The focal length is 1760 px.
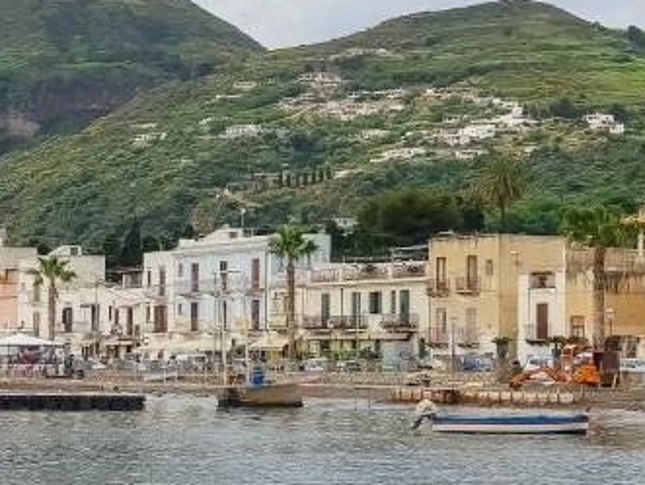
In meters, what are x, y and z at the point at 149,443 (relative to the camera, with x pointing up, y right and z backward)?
(-7.69, -6.64, -67.05)

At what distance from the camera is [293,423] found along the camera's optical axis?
79820mm

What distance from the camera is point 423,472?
52.3m

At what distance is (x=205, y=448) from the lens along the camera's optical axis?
63387 mm

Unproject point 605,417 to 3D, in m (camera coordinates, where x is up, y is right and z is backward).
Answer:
(-7.93, 12.73, -80.59)

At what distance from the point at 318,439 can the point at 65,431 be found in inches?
547

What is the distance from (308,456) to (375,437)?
10450 mm

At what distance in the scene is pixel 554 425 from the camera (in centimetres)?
7069

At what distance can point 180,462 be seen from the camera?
56.6 metres

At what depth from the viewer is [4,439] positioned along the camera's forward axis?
231ft

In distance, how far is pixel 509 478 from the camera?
50.8 meters

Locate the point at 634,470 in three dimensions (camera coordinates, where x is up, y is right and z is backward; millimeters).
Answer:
(-6709, 9143, -52515)

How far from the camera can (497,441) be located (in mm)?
69663

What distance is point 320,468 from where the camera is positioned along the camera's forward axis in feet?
176
